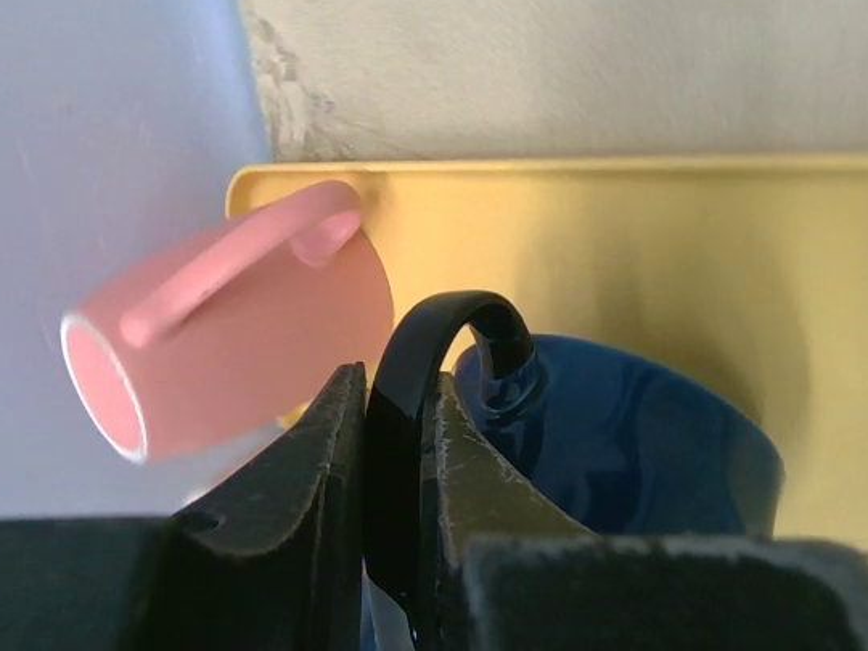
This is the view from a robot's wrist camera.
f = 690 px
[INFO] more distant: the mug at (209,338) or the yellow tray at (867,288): The mug
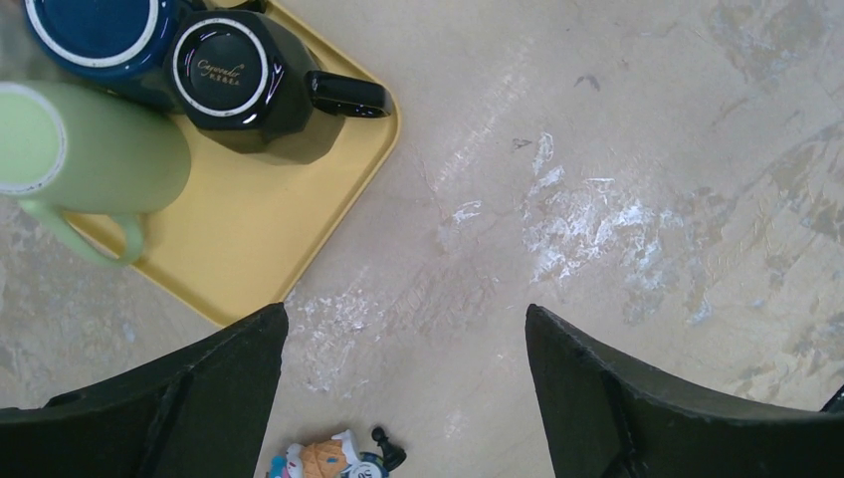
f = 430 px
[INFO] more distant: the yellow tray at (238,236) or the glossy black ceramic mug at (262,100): The yellow tray
